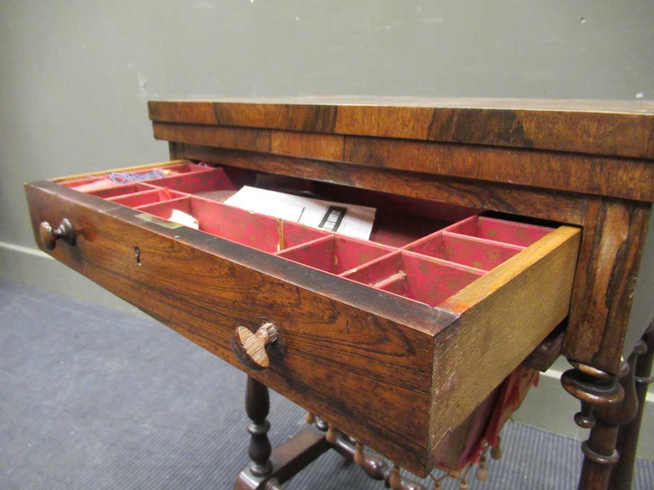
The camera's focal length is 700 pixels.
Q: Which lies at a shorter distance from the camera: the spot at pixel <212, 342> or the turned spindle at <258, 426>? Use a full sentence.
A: Of the spot at pixel <212, 342> and the turned spindle at <258, 426>, nearest the camera position is the spot at pixel <212, 342>.
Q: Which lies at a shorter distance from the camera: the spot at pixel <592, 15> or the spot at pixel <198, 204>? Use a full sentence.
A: Of the spot at pixel <592, 15> and the spot at pixel <198, 204>, nearest the camera position is the spot at pixel <198, 204>.
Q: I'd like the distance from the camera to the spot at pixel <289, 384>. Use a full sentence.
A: The spot at pixel <289, 384> is at a depth of 53.9 cm.
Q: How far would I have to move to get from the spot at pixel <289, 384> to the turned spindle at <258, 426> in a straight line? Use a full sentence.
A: The real-world distance between the spot at pixel <289, 384> and the turned spindle at <258, 426> is approximately 47.7 cm.
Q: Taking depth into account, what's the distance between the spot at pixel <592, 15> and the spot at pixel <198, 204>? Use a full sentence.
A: The 3D distance between the spot at pixel <592, 15> and the spot at pixel <198, 204> comes to 59.4 cm.
